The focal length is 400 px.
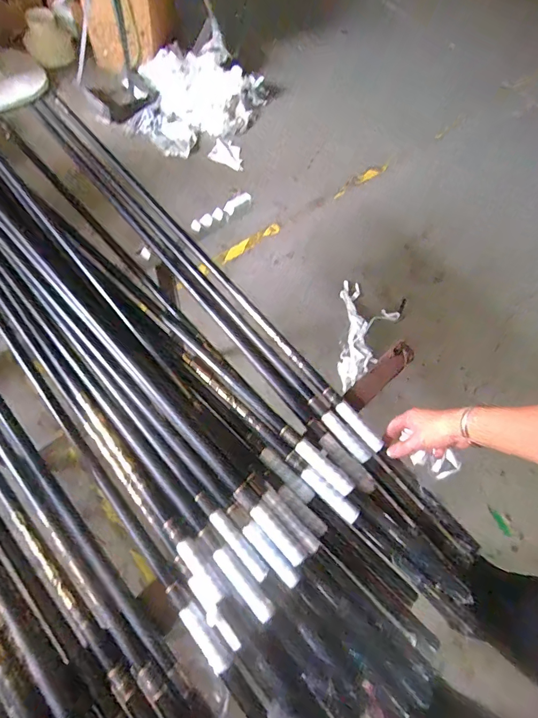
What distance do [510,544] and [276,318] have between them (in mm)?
1033

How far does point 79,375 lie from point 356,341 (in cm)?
95.8

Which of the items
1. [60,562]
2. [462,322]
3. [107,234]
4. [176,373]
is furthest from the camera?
[462,322]

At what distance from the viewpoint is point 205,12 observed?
5.810 ft

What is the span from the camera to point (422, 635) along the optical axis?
0.514 metres

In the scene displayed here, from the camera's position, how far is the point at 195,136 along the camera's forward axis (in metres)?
1.687

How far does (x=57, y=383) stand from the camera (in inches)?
23.48

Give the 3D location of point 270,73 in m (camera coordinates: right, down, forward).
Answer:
(0.009, -1.321, 1.831)

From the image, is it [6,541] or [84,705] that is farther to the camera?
[6,541]

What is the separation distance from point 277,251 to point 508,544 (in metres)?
1.253

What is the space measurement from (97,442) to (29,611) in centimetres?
20.8

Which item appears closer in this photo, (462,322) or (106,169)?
(106,169)

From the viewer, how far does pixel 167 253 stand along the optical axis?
2.394 feet

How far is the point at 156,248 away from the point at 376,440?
1.677ft

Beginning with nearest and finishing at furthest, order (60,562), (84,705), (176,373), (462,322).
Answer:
(84,705) → (60,562) → (176,373) → (462,322)

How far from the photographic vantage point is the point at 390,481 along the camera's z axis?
592 mm

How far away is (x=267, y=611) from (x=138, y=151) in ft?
5.796

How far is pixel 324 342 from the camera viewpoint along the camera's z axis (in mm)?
1461

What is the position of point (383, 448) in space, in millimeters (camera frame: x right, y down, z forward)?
(177, 138, 611)

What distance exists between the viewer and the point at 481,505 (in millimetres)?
1217

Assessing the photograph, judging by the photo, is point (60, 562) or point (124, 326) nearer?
point (60, 562)

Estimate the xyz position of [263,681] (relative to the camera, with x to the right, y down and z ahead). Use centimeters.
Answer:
(-0.7, 38.5, 47.3)

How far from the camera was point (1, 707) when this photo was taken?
43.4 centimetres
